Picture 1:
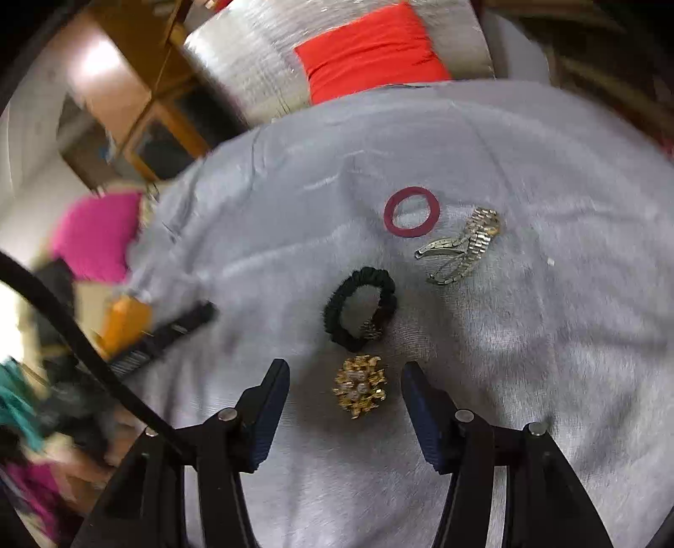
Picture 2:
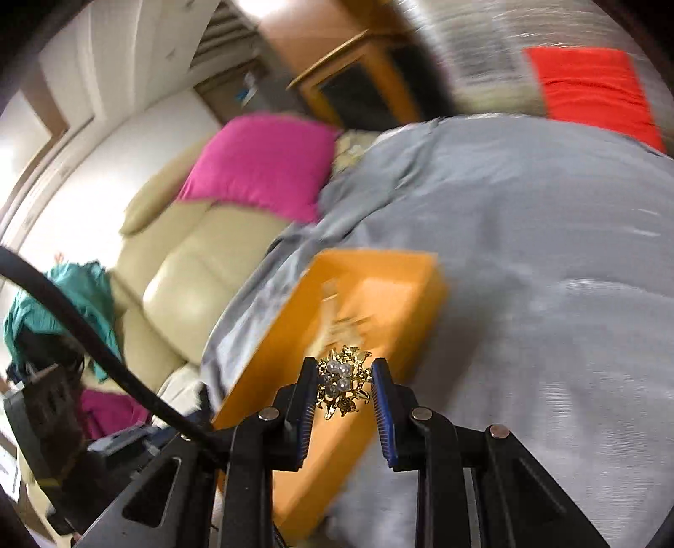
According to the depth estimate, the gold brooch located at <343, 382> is 12.1 cm from the camera.
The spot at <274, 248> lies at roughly 61.7 cm from the camera.
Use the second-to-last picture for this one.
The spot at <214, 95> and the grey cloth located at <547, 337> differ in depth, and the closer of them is the grey cloth located at <547, 337>.
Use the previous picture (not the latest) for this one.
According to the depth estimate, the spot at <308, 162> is 40.1 cm from the camera.
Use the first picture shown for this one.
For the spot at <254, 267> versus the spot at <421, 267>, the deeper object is the spot at <254, 267>.
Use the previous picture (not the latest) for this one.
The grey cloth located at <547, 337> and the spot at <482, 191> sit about 14.3 cm from each other.
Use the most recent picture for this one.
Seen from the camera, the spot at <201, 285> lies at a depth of 57.3 cm.
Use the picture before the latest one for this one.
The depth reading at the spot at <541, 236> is 14.9 cm.
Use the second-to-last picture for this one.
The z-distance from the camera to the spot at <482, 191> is 19.5 cm.
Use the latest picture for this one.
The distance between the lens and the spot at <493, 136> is 41.3 cm.
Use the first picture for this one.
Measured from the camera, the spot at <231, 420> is 7.3 cm away.
